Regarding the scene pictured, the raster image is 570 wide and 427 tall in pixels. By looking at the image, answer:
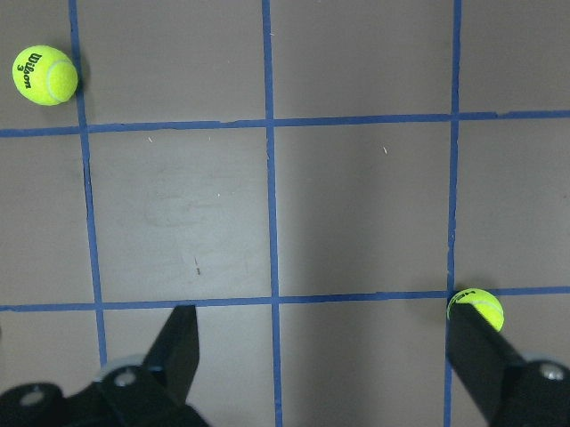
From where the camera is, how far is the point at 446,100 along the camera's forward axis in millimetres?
534

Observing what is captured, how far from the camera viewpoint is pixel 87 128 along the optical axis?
0.53 m

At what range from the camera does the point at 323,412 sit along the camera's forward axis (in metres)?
0.59

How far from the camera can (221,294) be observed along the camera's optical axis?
56.3 cm

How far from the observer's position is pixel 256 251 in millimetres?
556

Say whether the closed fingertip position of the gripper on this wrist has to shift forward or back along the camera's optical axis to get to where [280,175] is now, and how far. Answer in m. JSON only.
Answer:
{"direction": "forward", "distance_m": 0.385}

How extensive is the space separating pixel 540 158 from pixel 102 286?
0.60 meters

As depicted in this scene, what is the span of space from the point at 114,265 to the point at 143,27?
30.9cm

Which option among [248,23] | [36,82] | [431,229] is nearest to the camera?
[36,82]

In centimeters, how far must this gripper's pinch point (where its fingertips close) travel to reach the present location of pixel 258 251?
40.1

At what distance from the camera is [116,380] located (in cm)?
9.6

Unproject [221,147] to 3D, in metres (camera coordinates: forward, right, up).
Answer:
(0.538, -0.091, 0.083)

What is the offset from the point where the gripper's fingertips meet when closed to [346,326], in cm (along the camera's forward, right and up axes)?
(41.2, 6.2, -12.0)

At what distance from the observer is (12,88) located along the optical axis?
1.718 ft

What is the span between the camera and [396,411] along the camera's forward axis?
0.59m

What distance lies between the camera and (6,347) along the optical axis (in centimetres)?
56.8

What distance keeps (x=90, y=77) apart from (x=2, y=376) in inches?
16.84

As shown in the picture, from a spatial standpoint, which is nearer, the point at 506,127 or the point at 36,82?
the point at 36,82

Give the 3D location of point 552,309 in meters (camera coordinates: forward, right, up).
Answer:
(0.572, 0.359, -0.134)

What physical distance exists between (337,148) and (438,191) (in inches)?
5.76

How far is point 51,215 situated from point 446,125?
52.9 cm

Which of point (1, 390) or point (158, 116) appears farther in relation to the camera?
point (1, 390)

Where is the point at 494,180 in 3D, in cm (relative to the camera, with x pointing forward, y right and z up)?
(54.8, 26.7, 4.2)

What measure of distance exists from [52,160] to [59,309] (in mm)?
200

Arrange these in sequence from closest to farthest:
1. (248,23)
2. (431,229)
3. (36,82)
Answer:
1. (36,82)
2. (248,23)
3. (431,229)

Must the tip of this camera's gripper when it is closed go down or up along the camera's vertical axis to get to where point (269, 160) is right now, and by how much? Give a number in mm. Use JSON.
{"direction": "up", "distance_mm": 105}

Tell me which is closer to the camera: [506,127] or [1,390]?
[506,127]
